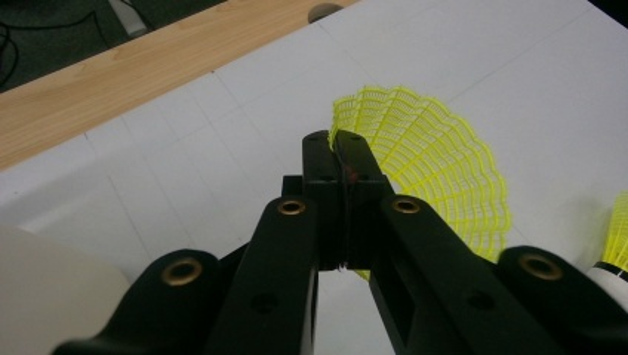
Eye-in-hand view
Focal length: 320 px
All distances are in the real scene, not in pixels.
**What's the length of the vector from point (219, 37) to point (64, 323)? Round it.**
About 0.30 metres.

**What's the length of the vector from point (517, 68) to point (285, 201)? Round it.**
About 0.34 metres.

**What's the length of the vector from point (46, 160) to point (33, 258)? Round it.**
About 0.17 metres.

**Please tell me the depth of point (517, 68) as seen from the camera. Round it.**
About 0.32 metres.

**what depth is point (64, 323) at
Round it.**
About 0.12 metres.

